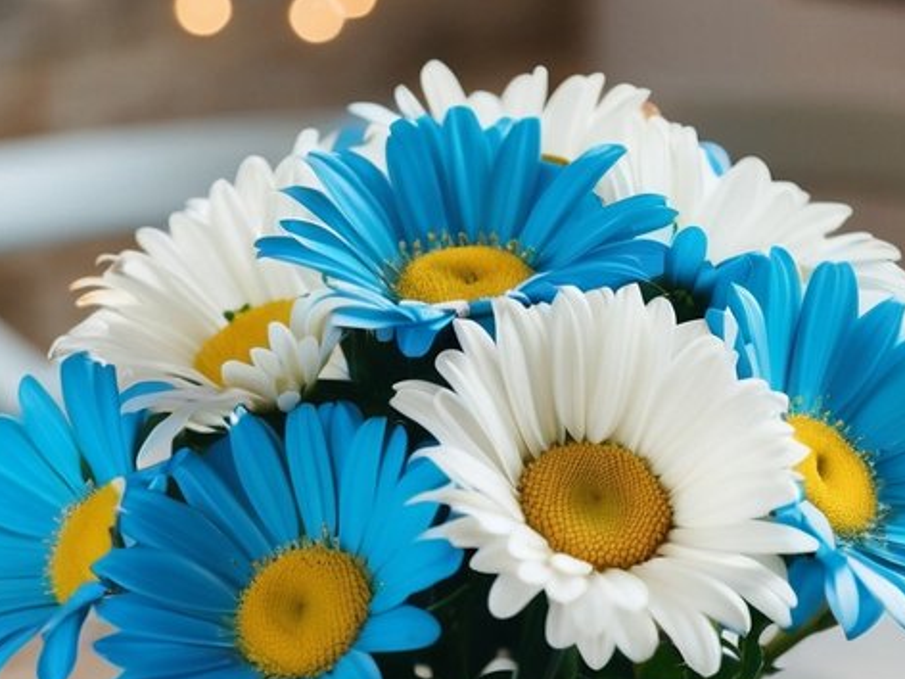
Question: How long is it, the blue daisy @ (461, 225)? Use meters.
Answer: 0.096 m

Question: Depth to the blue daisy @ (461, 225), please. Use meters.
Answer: 0.807 m

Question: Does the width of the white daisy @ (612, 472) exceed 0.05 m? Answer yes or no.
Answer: yes

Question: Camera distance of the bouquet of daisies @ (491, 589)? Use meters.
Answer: 0.748 m

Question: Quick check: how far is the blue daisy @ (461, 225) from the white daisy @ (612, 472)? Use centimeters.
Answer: 7.7 cm

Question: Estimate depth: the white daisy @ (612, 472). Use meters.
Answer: 0.772 m

